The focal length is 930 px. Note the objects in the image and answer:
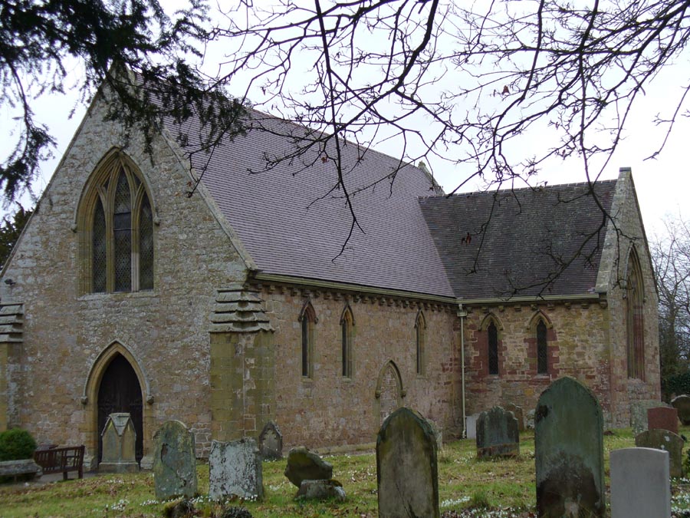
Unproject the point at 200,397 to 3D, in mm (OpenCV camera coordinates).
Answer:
(-3347, 3196, 21422)

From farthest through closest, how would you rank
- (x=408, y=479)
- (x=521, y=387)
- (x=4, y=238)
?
(x=4, y=238) → (x=521, y=387) → (x=408, y=479)

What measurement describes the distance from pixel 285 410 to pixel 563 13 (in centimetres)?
1477

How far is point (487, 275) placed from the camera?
31.8 meters

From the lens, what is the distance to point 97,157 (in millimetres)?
23578

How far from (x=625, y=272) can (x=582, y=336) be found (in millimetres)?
3607

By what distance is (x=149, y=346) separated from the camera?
22.3 m

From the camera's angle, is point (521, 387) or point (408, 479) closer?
point (408, 479)

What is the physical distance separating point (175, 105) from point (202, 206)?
1288 centimetres

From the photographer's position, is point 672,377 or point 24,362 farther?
point 672,377

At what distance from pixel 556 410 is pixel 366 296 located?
14963 mm

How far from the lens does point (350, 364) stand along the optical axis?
2539cm

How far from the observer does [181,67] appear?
9141 mm

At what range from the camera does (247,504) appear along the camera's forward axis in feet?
43.8

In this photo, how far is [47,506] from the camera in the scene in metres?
15.0

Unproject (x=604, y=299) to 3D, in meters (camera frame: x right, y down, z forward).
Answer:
(8.09, 1.27, 28.83)

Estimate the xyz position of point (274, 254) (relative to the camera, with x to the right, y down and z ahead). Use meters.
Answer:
(-1.73, -0.11, 22.55)

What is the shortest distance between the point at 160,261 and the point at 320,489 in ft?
34.9

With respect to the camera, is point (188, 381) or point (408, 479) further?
point (188, 381)

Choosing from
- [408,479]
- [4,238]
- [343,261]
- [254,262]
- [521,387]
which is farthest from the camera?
[4,238]

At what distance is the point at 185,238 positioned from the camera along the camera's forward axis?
72.5 feet

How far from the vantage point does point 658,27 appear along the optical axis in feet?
28.2

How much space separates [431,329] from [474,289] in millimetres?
2644
